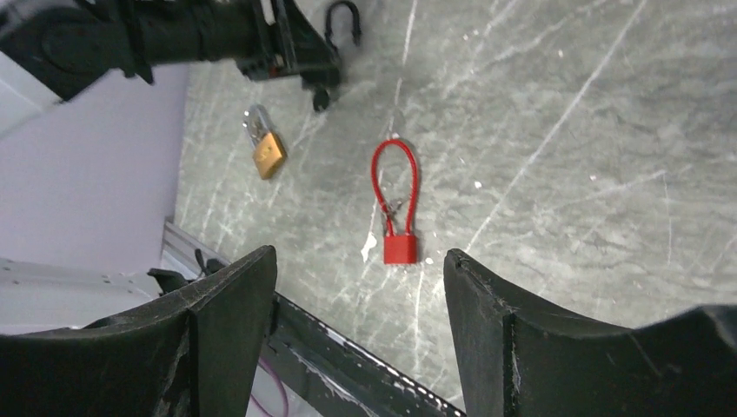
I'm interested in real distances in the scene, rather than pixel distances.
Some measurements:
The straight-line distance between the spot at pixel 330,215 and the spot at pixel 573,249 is 11.2 inches.
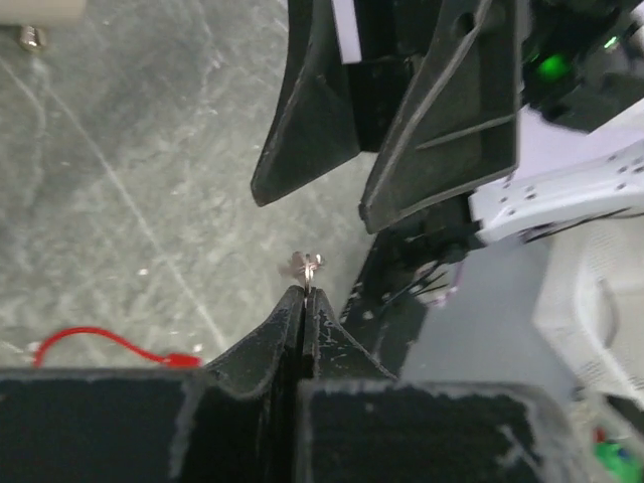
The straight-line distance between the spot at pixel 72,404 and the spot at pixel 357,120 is 8.8 inches.
